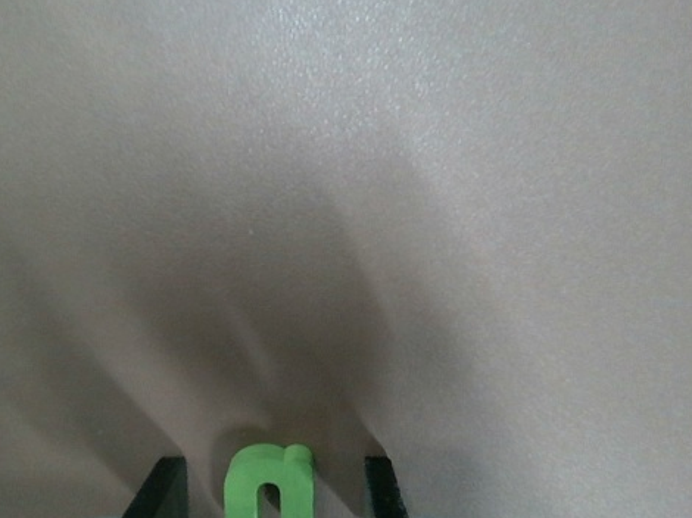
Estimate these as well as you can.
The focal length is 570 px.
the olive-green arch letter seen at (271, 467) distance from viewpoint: 0.145 meters
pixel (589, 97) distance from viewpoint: 0.140 meters
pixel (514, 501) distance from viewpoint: 0.157 meters
